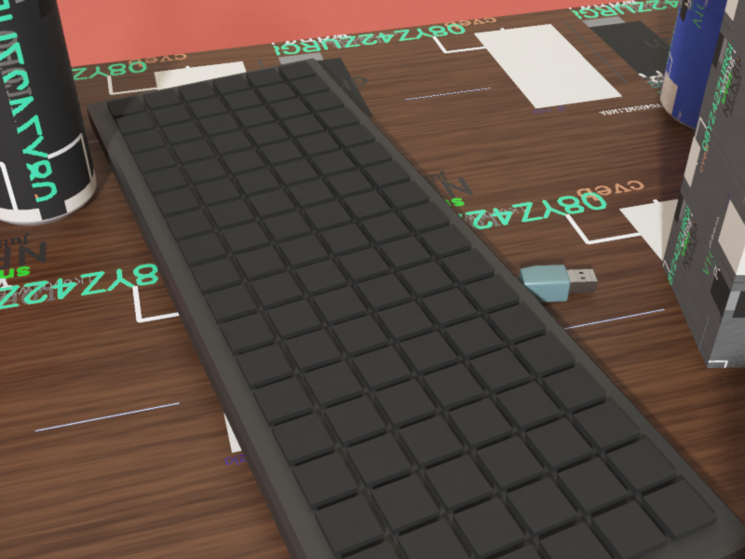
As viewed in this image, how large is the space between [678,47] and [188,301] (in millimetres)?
288

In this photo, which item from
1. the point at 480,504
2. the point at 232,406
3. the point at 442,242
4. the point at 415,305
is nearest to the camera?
the point at 480,504

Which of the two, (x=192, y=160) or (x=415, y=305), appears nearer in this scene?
(x=415, y=305)

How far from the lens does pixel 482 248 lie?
39.8cm

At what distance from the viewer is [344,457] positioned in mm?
310

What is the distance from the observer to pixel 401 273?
380 mm

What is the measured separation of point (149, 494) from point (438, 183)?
0.217 m

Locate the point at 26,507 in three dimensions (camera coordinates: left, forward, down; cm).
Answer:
(11.5, 31.2, 7.5)

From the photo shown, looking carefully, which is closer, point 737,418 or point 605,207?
point 737,418

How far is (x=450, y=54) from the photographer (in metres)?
0.570

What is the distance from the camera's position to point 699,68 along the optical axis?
475 mm

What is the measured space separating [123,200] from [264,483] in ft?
0.647

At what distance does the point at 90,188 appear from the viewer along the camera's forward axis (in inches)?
17.45

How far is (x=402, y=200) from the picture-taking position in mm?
420

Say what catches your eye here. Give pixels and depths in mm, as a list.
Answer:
- plug (557, 281): 385 mm

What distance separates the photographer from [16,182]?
1.360 feet

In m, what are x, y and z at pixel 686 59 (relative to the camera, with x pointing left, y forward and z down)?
(-0.160, 0.481, -0.112)

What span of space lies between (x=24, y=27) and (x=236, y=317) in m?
0.145
